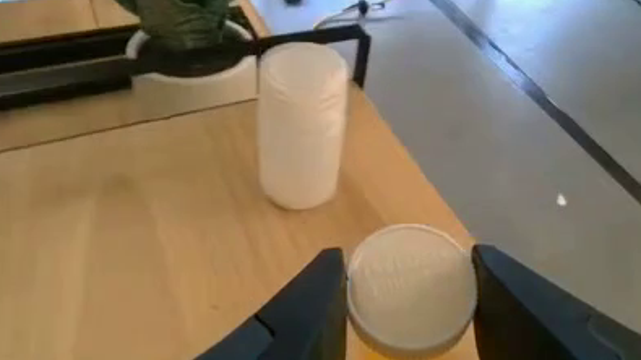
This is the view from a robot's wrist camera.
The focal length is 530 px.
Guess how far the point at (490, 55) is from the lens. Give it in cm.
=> around 208.6 centimetres
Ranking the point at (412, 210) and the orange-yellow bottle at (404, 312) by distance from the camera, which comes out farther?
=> the point at (412, 210)
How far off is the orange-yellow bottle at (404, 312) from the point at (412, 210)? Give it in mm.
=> around 132 millimetres
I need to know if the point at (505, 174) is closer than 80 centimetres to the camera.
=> no
